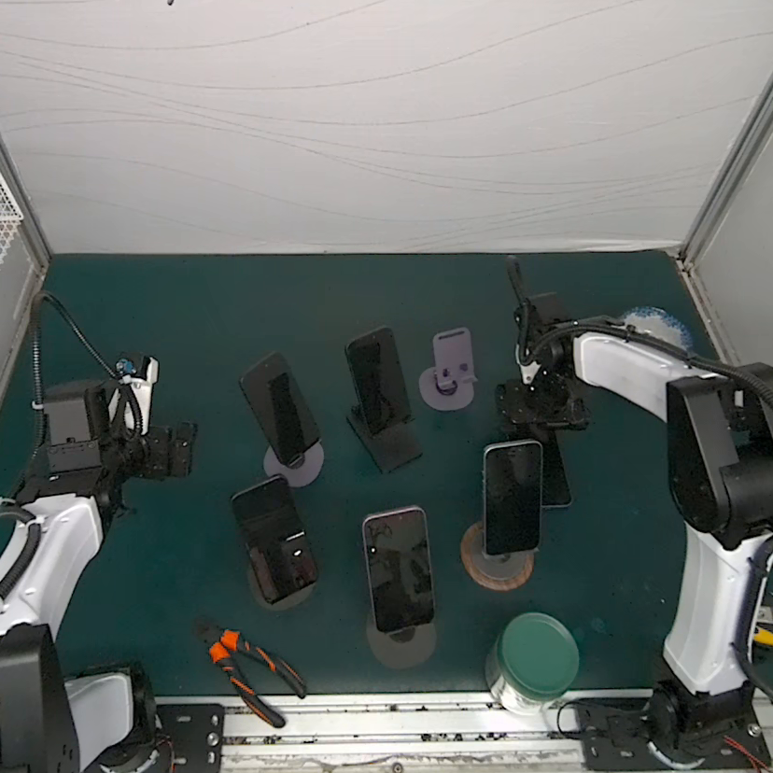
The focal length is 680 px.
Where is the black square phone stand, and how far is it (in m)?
(391, 441), 0.993 m
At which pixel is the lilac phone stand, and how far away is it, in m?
(449, 385), 1.007 m
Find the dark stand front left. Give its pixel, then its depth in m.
(298, 597), 0.826 m
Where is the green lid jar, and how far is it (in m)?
(534, 654), 0.714 m
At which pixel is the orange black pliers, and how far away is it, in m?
(226, 645), 0.811 m
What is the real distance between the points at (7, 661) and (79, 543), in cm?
16.0
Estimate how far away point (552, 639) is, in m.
0.72
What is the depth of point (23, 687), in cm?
41.8
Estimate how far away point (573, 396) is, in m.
0.83
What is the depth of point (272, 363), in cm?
88.3
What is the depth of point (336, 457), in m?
0.99
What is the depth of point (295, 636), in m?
0.83
